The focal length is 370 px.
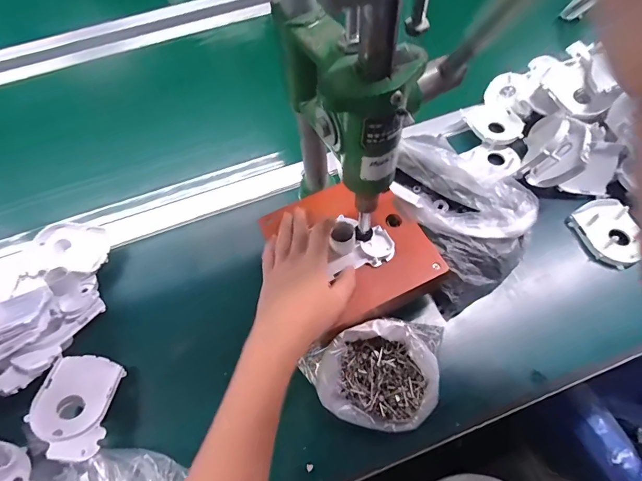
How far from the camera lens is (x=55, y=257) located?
459 mm

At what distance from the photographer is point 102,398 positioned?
383mm

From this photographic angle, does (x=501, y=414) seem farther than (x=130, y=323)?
No

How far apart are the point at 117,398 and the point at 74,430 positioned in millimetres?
43

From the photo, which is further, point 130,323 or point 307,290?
point 130,323

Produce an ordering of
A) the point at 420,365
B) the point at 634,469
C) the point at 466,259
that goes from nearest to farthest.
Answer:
the point at 420,365 < the point at 466,259 < the point at 634,469

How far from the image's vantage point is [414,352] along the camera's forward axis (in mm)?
365

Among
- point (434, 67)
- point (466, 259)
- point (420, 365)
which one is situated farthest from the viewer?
point (466, 259)

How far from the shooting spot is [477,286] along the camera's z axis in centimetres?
41.1

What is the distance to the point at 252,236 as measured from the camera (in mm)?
474

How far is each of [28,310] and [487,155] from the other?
592 millimetres

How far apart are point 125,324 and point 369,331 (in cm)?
27.6

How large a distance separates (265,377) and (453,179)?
1.093 ft

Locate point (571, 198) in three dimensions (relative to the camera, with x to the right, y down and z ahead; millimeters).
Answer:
(328, -55, 490)

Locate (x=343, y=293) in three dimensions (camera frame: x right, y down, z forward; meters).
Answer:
(0.021, 0.048, 0.341)

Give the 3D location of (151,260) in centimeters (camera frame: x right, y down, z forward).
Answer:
(-21.1, 2.5, 46.7)

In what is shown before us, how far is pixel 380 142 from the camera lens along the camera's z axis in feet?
0.840

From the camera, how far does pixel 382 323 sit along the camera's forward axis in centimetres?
37.1

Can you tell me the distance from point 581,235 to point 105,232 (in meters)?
0.583

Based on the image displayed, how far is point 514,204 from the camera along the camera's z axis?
44.8cm

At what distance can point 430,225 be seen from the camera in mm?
433

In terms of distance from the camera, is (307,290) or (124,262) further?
(124,262)

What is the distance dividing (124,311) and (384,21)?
0.403 metres
